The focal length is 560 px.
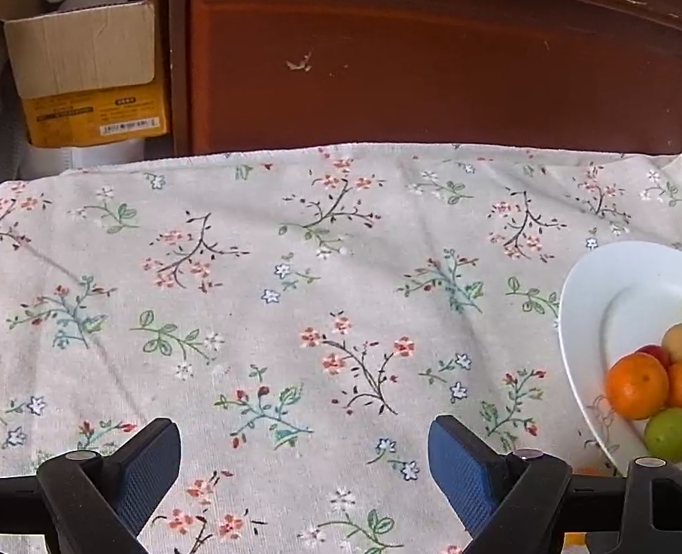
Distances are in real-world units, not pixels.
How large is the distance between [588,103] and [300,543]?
1.146 feet

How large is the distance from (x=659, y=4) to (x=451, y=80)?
0.510 feet

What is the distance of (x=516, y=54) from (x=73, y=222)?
0.292 m

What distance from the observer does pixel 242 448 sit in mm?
230

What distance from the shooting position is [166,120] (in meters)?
0.466

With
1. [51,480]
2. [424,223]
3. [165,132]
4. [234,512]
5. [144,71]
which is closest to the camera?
[51,480]

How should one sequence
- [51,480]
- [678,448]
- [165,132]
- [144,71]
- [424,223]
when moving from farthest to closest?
[165,132], [144,71], [424,223], [678,448], [51,480]

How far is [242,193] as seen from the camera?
33.1 centimetres

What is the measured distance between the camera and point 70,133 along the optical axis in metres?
0.451

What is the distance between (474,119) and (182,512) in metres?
0.303

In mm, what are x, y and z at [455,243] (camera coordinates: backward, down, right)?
(-332, -20, 68)

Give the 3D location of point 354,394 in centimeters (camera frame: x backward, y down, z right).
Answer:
(-25.5, 5.4, 0.6)

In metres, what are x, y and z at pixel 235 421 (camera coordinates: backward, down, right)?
(-0.237, 0.063, -0.046)

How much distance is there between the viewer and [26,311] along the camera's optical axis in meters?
0.252

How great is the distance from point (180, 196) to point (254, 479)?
176mm

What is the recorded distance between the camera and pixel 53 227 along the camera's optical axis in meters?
0.290

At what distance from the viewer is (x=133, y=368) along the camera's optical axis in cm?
24.6

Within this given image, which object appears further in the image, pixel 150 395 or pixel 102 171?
pixel 102 171

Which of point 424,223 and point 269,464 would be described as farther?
point 424,223

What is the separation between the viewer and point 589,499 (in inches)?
3.33

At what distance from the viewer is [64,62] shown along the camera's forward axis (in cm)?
38.8

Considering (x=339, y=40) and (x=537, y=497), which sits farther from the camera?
(x=339, y=40)

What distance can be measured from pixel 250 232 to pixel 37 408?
5.90 inches
